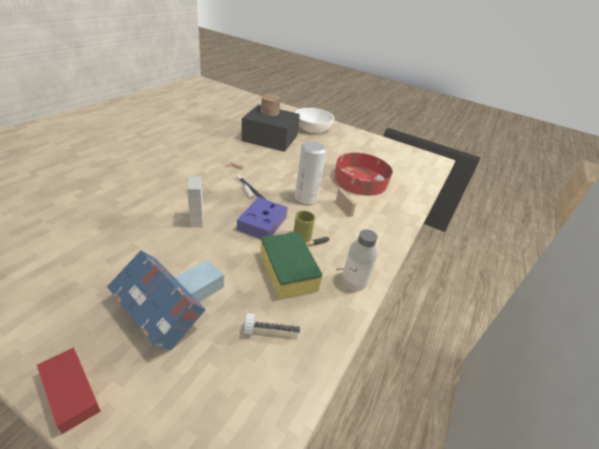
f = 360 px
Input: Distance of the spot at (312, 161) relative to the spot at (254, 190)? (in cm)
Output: 16.0
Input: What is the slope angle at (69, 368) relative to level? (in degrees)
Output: 0
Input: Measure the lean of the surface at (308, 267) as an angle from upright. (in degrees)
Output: 90
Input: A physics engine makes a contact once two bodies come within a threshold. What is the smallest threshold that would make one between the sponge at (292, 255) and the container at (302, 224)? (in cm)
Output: 1.7
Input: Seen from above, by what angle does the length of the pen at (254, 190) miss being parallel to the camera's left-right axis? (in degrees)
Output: 52
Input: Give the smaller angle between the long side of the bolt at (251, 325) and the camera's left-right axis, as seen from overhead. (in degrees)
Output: 3
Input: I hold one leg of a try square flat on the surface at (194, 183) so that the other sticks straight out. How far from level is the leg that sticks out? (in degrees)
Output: 90
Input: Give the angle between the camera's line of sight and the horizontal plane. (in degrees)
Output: 38
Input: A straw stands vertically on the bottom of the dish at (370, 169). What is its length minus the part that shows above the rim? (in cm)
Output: 4.1
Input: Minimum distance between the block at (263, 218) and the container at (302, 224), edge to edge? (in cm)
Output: 3.4
